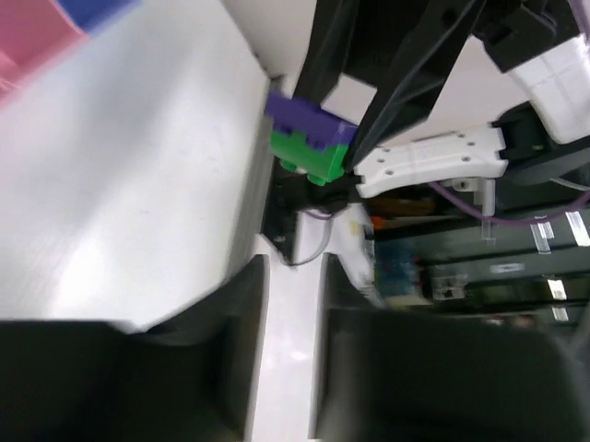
* **distance from camera to the spot at (x=17, y=280) (centimeters):** 24.5
* **closest to lens, the green brick seen at (x=309, y=157) or the spot at (x=146, y=162):** green brick seen at (x=309, y=157)
* **the spot at (x=461, y=264) observed depth (centimeters):** 467.9
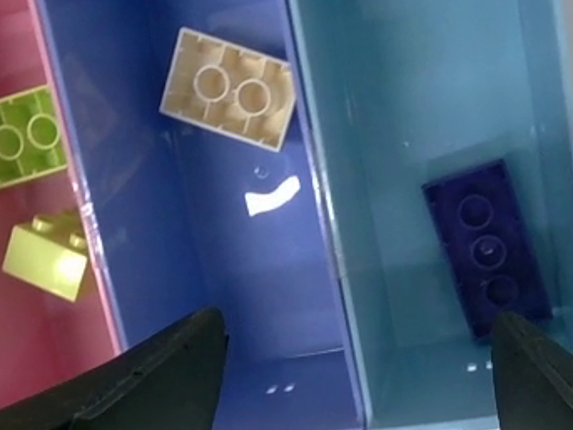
* **distance from camera to the dark blue lego seen at (x=486, y=238) (centimeters):** 23.4
* **closest to lens, the cream lego seen at (x=229, y=89) or the spot at (x=34, y=422):** spot at (x=34, y=422)
* **the spot at (x=92, y=404) observed depth (centimeters):** 9.4
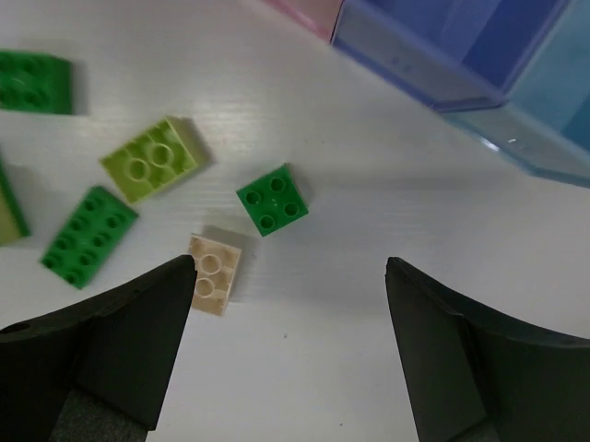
* **distance from camera to the spot at (x=525, y=121) (centimeters):** 14.3
* **closest to lens, the small green brick seen at (x=273, y=199) or the table seen at (x=295, y=368):** small green brick
* **the cream brick seen at (x=214, y=273) observed depth (centimeters):** 21.6
